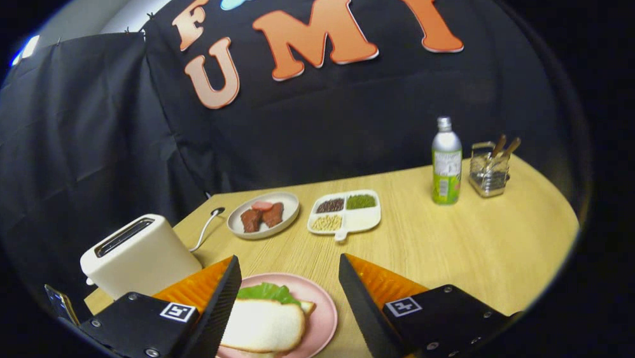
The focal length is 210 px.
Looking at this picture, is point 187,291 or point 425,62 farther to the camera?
point 425,62

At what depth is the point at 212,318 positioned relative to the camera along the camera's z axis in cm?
6.6

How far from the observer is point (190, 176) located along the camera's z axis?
1.007 m

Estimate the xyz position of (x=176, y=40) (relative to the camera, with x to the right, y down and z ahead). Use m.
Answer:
(-0.723, -0.870, 0.679)

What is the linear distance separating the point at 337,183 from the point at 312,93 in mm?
353

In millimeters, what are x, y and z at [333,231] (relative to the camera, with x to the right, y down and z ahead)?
(34, 118, 399)

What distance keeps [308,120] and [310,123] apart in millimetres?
18

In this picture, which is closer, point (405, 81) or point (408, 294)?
point (408, 294)

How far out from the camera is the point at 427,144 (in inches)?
23.72

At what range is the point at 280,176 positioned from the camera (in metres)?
0.869

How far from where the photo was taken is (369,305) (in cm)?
8.0

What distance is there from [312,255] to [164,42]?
4.700 feet

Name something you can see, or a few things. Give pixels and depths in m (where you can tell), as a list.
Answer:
- green-labelled bottle (446,160): 0.339 m
- white bread slice (264,326): 0.193 m
- metal utensil holder (490,167)
- white toaster (138,254): 0.217 m
- pink plate (323,318): 0.209 m

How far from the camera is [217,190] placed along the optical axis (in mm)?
1039

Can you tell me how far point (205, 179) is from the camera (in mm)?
996

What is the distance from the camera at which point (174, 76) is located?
0.800 m

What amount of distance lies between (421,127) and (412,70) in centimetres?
20.6

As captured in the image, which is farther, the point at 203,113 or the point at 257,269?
the point at 203,113
